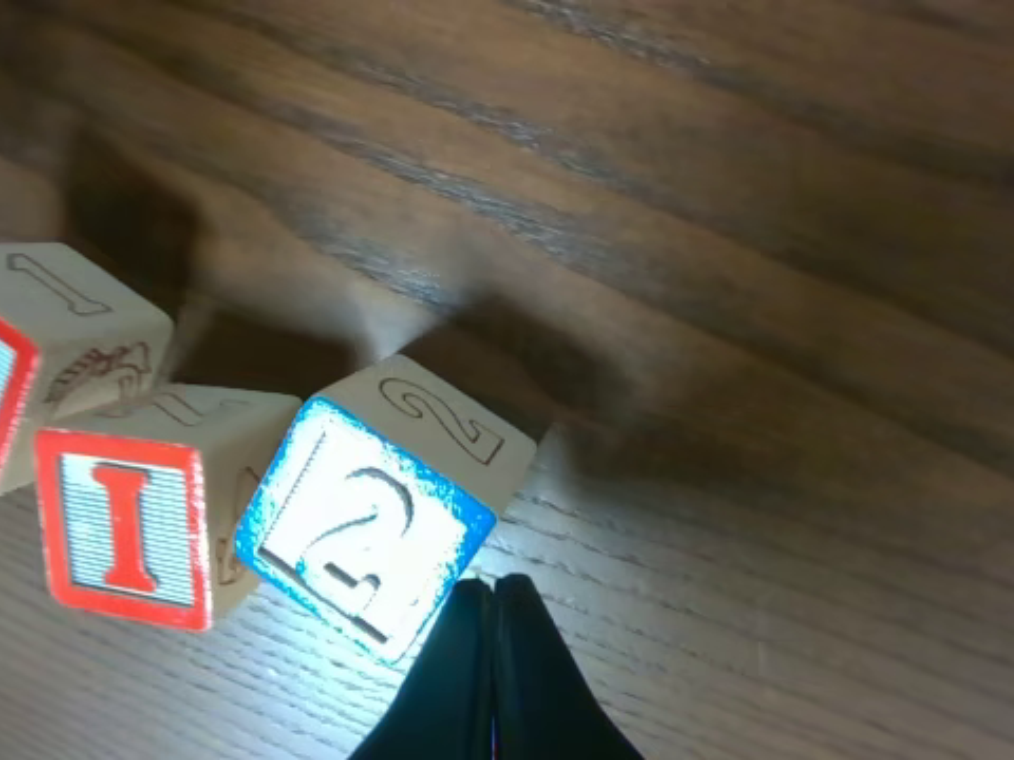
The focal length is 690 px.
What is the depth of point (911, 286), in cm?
9.7
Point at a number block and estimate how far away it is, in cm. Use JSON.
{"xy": [398, 467], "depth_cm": 8.8}
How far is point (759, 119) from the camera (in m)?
0.10
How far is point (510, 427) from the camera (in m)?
0.11
